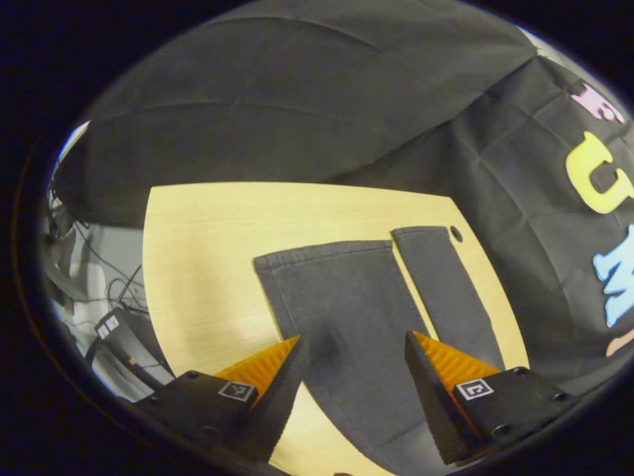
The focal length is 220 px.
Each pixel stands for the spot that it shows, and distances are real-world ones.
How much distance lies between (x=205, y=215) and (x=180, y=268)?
0.347ft

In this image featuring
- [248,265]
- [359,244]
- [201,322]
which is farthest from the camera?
[359,244]

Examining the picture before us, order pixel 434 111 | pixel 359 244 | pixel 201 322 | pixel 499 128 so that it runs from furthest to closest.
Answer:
pixel 434 111 > pixel 499 128 > pixel 359 244 > pixel 201 322

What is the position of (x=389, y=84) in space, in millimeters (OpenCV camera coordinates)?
(282, -789, 666)

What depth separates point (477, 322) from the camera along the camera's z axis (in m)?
0.395

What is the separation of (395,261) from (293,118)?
2.512 ft

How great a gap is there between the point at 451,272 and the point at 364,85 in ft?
2.915

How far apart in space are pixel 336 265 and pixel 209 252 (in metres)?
0.207

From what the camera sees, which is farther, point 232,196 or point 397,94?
point 397,94

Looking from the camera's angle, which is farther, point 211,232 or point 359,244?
point 359,244

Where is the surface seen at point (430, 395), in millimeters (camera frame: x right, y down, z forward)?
(50, 88, 63)

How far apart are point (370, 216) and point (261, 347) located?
37.1 centimetres

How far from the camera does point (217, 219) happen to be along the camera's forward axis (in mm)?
317

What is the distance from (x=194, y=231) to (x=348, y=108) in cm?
87.1

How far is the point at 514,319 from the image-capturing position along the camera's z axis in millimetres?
489

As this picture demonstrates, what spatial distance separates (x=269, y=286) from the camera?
288 millimetres

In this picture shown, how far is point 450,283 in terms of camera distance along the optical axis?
1.438 ft

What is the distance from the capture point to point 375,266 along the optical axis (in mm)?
381

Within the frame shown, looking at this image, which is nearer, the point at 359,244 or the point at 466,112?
the point at 359,244

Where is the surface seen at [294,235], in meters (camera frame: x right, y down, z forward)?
(-0.039, -0.006, 0.358)

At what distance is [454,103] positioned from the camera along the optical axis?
0.778 m

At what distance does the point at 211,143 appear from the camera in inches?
28.24

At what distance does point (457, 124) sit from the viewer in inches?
34.45
